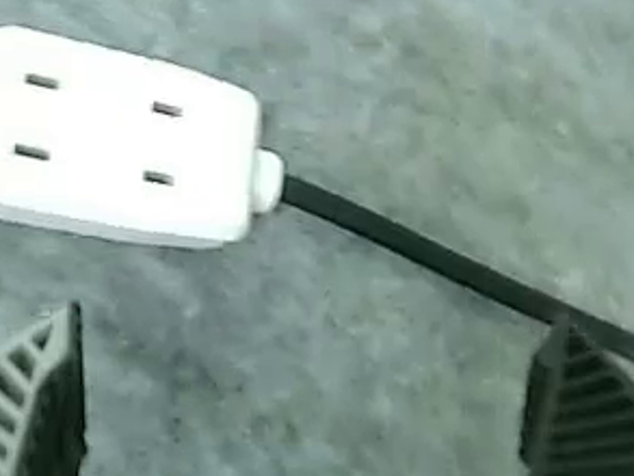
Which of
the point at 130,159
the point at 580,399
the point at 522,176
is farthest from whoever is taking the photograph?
the point at 522,176

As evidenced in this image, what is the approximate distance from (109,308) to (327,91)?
0.205 feet

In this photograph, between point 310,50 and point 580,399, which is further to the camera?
point 310,50

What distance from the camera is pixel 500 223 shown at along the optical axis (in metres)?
0.207

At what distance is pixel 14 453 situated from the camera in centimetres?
9.4

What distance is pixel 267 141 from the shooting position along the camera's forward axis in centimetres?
19.2

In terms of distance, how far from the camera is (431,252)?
0.659 ft

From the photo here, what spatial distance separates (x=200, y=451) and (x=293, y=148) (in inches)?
2.38

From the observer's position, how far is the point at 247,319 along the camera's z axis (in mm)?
185

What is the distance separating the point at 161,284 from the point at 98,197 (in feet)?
0.093

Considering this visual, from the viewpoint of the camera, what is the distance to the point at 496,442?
0.653 ft

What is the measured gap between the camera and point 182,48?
189 mm

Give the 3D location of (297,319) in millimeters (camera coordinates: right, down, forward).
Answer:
(-4, 15, 189)

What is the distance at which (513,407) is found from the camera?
202 mm

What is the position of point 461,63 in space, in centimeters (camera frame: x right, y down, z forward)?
(3.0, -3.7, 21.1)

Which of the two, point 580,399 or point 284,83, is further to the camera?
point 284,83

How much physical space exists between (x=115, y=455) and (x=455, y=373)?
6.8cm
